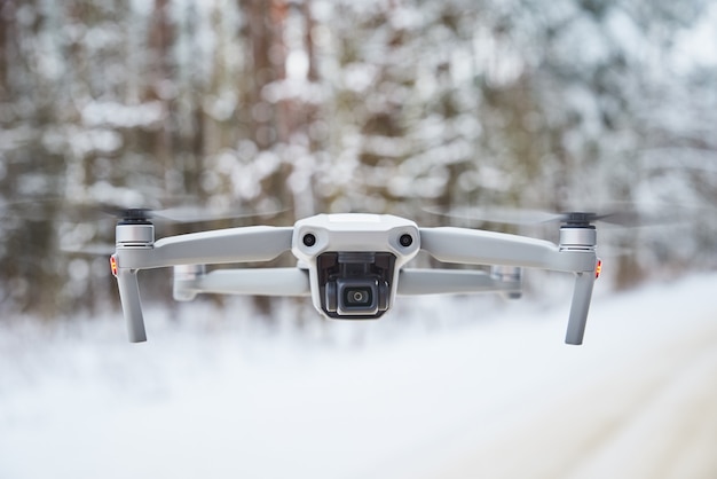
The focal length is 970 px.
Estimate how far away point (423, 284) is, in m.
0.604
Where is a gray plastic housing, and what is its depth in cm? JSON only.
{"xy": [353, 242], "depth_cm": 48.2}
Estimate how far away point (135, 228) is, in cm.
51.0
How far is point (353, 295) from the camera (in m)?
0.506
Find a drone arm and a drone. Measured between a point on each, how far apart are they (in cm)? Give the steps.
Drone arm: pixel (188, 254), depth ≈ 50.3 cm
Drone: pixel (351, 264), depth ≈ 50.4 cm
Gap in the image plane ≈ 8.5 cm
Depth gap = 50.4 − 50.3 = 0.1 cm
Total distance = √(gap in the image plane² + depth gap²) = √(8.5² + 0.1²) = 8.5 cm
